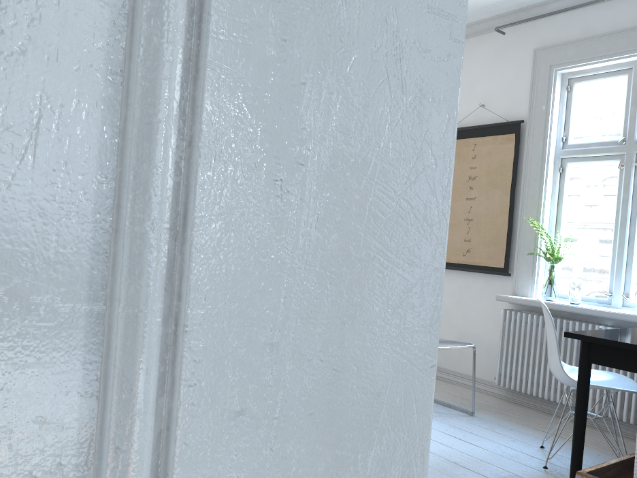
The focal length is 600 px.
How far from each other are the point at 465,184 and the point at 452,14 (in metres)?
4.63

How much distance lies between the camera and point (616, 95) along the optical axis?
398cm

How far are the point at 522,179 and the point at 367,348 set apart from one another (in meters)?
4.38

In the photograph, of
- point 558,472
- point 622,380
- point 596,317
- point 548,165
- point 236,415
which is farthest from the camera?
point 548,165

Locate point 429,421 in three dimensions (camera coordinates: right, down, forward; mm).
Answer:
(48, 80, 261)

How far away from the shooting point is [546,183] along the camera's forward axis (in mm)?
4217

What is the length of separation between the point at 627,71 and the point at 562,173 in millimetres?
758

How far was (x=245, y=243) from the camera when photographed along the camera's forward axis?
0.66ft

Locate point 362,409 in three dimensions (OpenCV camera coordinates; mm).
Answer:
(17, 67, 237)

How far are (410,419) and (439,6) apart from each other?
17 cm

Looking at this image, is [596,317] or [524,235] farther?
[524,235]

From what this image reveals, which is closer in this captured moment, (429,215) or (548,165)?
(429,215)

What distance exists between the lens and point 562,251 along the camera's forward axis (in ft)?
13.8

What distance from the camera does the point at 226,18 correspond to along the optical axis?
194mm

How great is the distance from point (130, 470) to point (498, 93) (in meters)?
4.78

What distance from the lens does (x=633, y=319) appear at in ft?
11.4

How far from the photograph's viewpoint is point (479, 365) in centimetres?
456

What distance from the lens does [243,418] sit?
204mm

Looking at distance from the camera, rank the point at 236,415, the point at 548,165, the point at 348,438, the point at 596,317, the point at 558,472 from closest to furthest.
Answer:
the point at 236,415, the point at 348,438, the point at 558,472, the point at 596,317, the point at 548,165

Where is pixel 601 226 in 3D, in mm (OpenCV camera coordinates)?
(1894, -84, 4000)

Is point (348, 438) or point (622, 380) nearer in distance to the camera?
point (348, 438)

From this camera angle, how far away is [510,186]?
4.40 m

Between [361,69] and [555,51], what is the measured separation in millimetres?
4477
